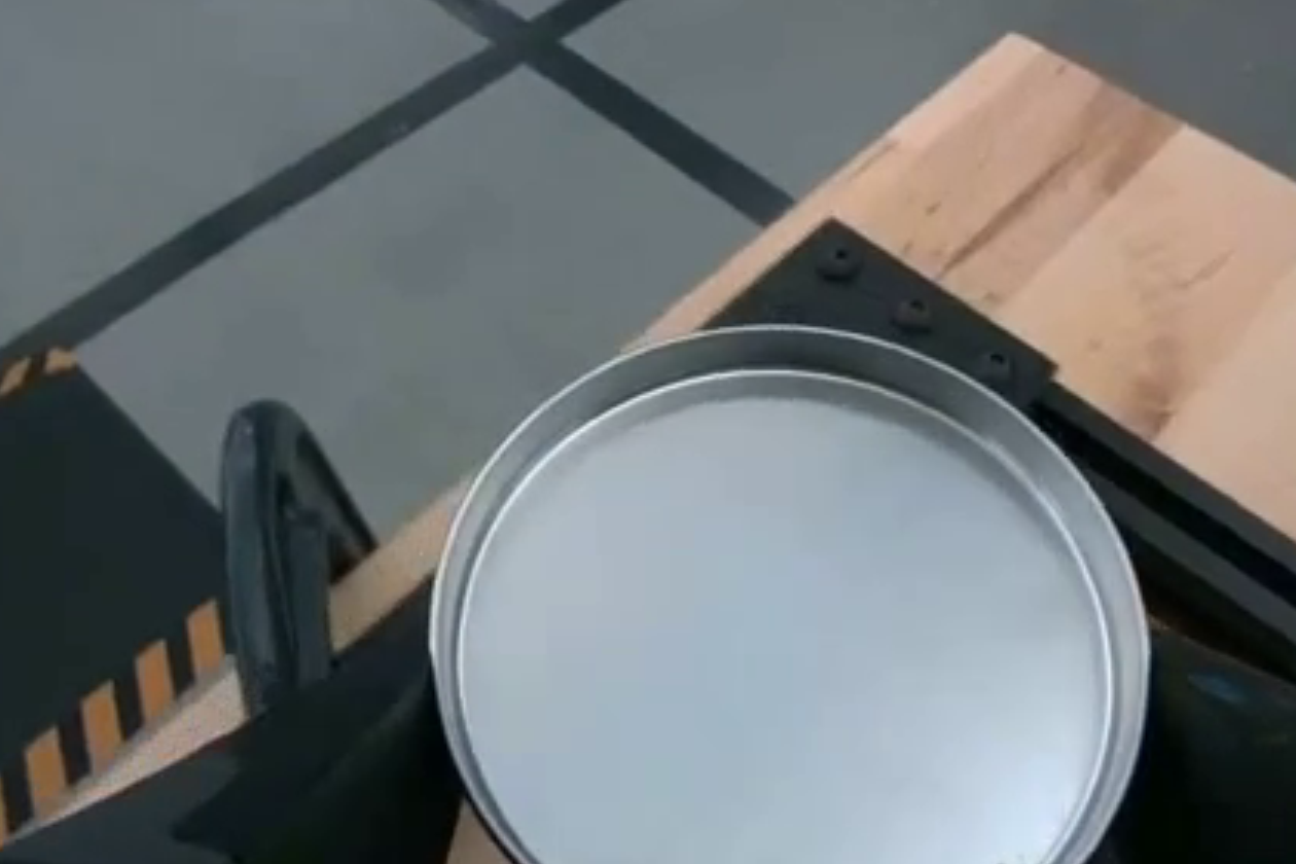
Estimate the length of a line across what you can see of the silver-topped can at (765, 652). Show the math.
Actual size: about 6.5 cm
Opposite edges: (439, 580), (1141, 736)
Size in the image = sqrt((1141 - 439)^2 + (736 - 580)^2) = 719 px
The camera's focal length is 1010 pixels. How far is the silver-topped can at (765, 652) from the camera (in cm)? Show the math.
Distance = focal length * actual size / size in the image = 1010 * 6.5 / 719 = 9.1 cm
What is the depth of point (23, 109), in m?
1.156
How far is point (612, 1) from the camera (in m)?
1.237
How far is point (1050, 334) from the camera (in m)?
0.240
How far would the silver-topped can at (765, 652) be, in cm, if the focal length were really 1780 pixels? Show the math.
Distance = focal length * actual size / size in the image = 1780 * 6.5 / 719 = 16.1 cm
